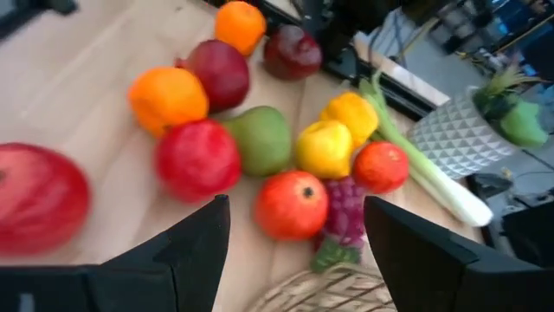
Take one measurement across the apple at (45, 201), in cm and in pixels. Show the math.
True size ≈ 7.0 cm
Endpoints: (45, 148), (45, 251)
Size in pixels = 251 - 148 = 103 px
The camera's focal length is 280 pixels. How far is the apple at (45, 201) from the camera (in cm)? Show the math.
Depth = focal length · true size / size in pixels = 280 · 7.0 / 103 = 19.0 cm
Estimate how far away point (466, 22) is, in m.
0.295
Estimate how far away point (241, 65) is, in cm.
31.7
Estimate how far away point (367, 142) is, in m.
0.459
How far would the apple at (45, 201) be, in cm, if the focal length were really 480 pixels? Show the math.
Depth = focal length · true size / size in pixels = 480 · 7.0 / 103 = 32.6 cm
